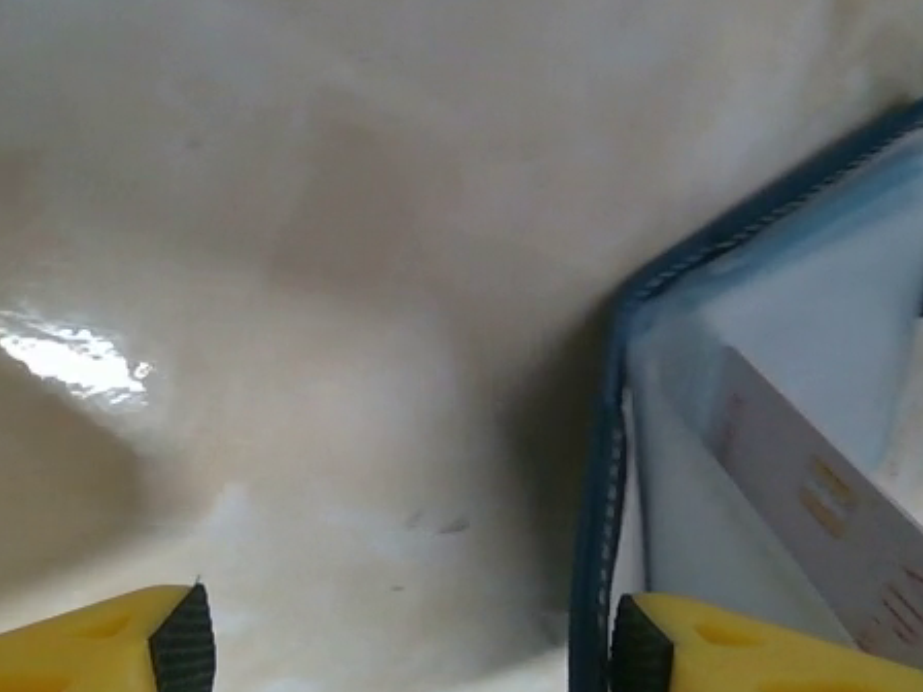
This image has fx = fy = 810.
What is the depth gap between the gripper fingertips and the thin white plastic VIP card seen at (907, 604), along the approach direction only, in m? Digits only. 0.014
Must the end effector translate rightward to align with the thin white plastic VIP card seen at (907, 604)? Yes.
